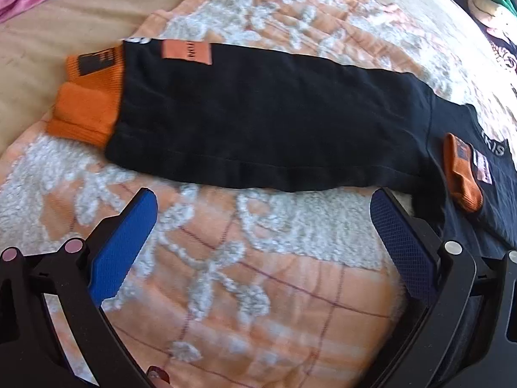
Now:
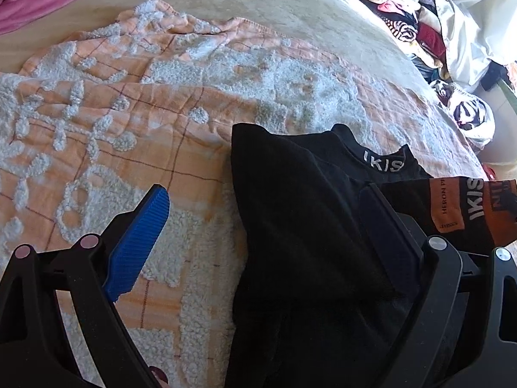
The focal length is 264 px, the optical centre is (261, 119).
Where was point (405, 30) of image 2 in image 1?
[507, 58]
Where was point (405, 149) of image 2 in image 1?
[506, 142]
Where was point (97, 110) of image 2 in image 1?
[321, 32]
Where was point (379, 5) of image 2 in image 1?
[488, 28]
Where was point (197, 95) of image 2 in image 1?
[389, 47]
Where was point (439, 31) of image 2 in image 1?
out of view
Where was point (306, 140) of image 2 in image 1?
[450, 105]
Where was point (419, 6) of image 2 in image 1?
out of view
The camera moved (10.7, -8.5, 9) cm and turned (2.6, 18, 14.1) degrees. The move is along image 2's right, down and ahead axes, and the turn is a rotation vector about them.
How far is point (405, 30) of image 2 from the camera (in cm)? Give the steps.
In image 1: (507, 58)
Lens distortion: too large to triangulate
Estimated depth: about 139.8 cm
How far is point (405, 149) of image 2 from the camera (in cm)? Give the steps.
In image 1: (506, 142)
Lens distortion: too large to triangulate
Estimated depth: about 36.5 cm
